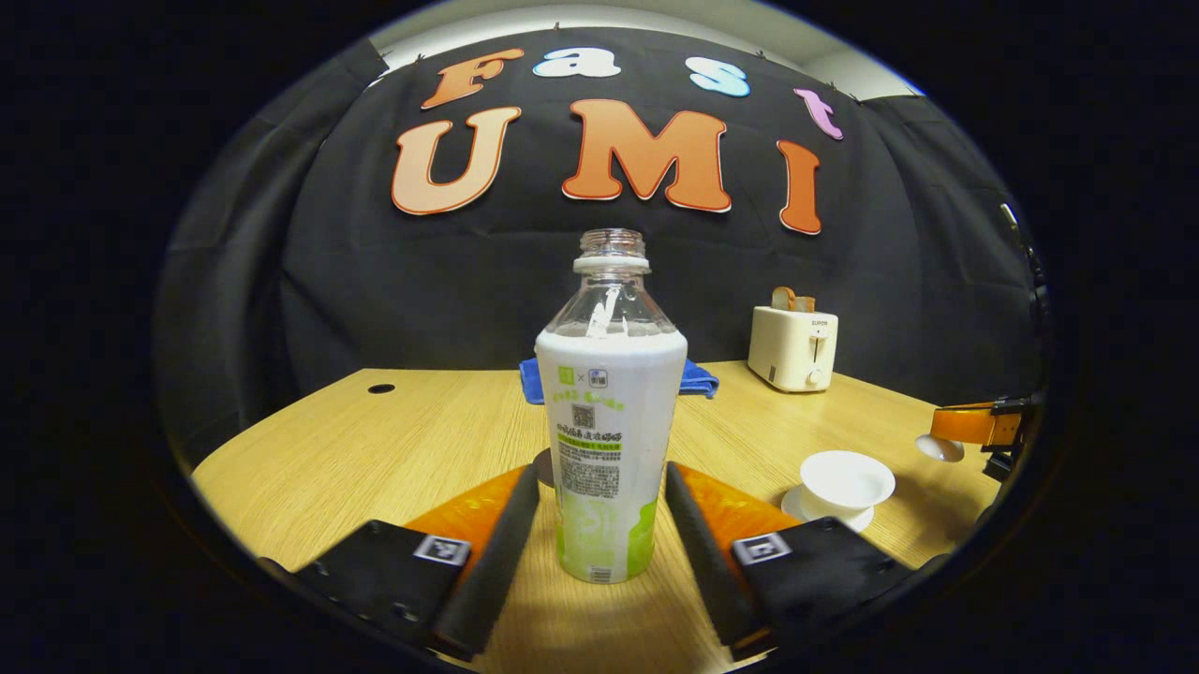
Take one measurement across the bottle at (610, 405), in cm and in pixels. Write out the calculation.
Real size ≈ 4.9 cm
Edges: (544, 394), (672, 416)
Size in the image = √((672 − 544)² + (416 − 394)²) = 130 px
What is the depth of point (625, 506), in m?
0.11
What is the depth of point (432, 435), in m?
0.34
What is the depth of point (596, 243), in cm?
11.6
